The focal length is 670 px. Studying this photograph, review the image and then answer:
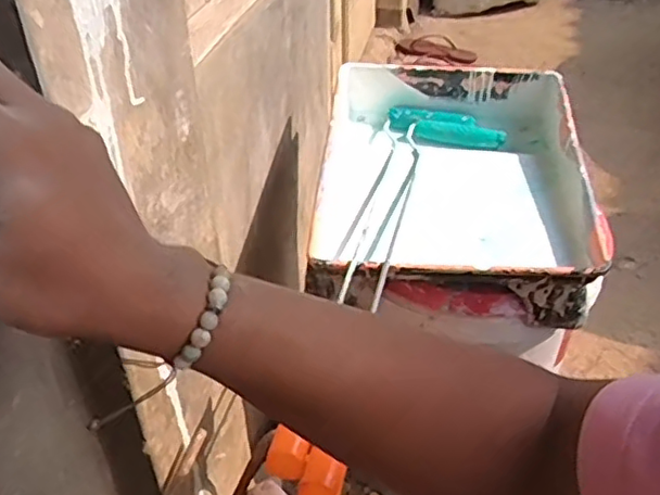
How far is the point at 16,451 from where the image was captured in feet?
1.242

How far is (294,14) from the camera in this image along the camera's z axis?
2.772 ft

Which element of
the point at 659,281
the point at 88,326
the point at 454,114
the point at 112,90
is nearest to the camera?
the point at 88,326

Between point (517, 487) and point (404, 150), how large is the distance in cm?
53.0

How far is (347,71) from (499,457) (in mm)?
624

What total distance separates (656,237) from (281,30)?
1.003 meters

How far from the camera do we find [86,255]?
260 mm

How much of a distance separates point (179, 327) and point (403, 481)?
144 millimetres

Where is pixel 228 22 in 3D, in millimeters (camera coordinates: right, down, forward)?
(-95, -210, 622)

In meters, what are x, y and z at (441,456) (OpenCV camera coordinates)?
(0.056, 0.106, 0.337)

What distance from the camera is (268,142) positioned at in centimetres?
80.7

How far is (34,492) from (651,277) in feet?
3.980

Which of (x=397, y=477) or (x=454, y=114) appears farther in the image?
(x=454, y=114)

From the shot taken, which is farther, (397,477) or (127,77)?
(127,77)

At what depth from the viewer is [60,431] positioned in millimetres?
420

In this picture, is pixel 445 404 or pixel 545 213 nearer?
pixel 445 404

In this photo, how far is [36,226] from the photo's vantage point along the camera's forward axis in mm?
249

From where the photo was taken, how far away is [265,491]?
1.623 feet

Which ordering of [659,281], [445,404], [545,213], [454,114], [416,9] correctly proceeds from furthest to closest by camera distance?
1. [416,9]
2. [659,281]
3. [454,114]
4. [545,213]
5. [445,404]

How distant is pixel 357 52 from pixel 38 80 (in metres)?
1.790

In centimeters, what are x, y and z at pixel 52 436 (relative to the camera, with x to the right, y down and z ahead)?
(-17.2, 11.7, 41.3)

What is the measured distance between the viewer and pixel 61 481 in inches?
16.90

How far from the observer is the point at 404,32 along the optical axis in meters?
2.289
